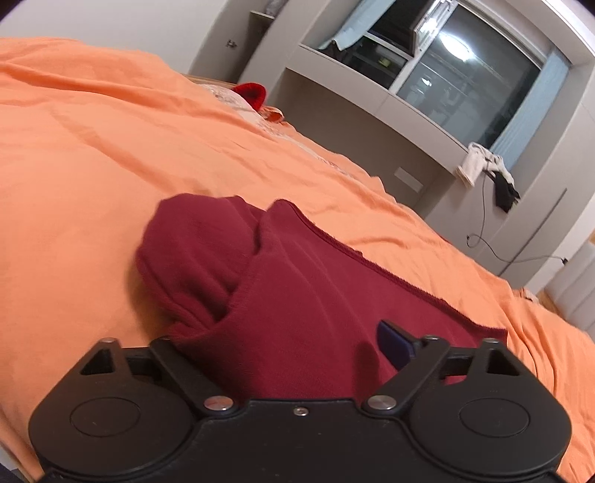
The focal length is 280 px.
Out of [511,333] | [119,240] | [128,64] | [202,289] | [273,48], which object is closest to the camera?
[202,289]

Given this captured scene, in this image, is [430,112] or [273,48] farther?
[430,112]

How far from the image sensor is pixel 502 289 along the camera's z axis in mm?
594

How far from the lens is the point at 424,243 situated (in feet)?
1.845

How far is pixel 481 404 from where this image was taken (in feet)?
0.177

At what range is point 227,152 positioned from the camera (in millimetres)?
400

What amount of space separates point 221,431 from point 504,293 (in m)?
0.749

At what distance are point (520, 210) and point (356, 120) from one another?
1440 millimetres

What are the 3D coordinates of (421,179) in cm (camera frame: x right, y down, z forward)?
(95.9, -64.2, 210.6)

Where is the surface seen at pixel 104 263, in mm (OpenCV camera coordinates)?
(-109, 4, 123)

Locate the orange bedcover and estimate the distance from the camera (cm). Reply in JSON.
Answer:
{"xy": [93, 167], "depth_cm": 16.0}

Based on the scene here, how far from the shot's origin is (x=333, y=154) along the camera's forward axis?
3.846 ft

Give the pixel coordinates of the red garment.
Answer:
[297, 282]

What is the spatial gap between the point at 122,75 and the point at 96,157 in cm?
33.0

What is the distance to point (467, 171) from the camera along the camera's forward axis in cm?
146.8

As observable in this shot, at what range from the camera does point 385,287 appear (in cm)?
28.8

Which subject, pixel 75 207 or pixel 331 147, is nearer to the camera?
pixel 75 207

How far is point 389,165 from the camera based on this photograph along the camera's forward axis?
213.7 cm

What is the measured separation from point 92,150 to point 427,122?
178.6 centimetres
